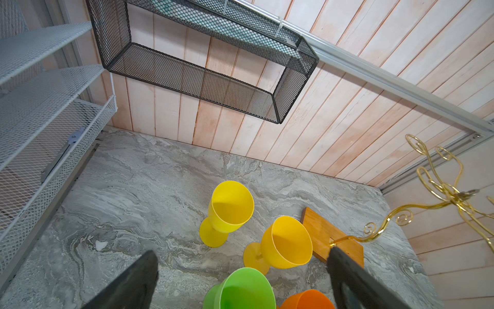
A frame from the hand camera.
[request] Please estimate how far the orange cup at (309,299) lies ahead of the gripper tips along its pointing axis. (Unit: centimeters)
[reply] about 10.2 centimeters
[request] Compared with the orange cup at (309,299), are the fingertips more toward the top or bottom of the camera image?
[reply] top
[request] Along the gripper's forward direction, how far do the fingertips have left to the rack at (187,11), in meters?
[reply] about 0.246 meters
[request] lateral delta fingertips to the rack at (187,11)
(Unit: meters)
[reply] left 0.072 meters
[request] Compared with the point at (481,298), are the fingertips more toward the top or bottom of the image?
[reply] top
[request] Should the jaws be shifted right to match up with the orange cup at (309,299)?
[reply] yes
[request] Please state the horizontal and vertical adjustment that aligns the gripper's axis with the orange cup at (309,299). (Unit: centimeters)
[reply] right 11.9 centimeters, down 24.7 centimeters
